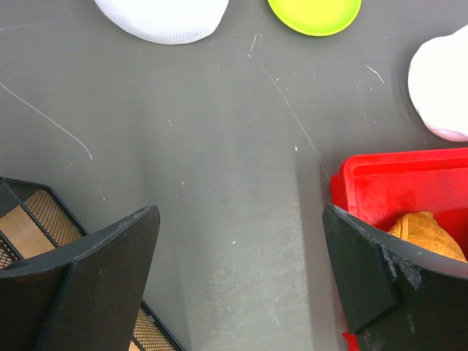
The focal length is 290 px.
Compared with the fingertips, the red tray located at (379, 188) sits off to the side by 8.1 in to the right.
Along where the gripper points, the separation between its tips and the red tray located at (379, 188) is 7.0 in.
